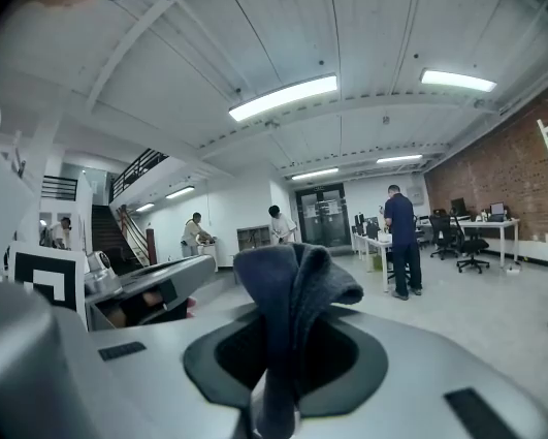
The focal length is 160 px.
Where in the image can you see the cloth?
(290, 307)

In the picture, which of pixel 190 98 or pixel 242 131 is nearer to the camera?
pixel 190 98

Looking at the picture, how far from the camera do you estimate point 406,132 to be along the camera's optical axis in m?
2.341

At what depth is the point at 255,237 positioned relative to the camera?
11.401ft

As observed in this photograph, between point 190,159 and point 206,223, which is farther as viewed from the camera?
point 206,223

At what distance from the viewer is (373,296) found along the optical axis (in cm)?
179.6

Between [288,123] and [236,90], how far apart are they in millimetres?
844

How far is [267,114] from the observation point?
2.064m

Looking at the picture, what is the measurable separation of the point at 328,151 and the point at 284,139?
3.953ft

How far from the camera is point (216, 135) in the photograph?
2.434 m

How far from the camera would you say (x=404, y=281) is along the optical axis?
59.70 inches

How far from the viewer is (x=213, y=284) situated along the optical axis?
2.743 m

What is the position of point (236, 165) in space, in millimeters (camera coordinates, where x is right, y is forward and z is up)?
(-918, 3667, 1310)

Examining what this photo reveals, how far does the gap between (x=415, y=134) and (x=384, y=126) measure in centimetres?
98.4

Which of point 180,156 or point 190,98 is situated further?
point 180,156

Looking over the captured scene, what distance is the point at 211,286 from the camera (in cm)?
267.6

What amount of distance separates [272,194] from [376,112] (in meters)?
2.632

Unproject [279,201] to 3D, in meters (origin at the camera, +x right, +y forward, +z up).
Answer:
(0.128, 3.884, 0.445)
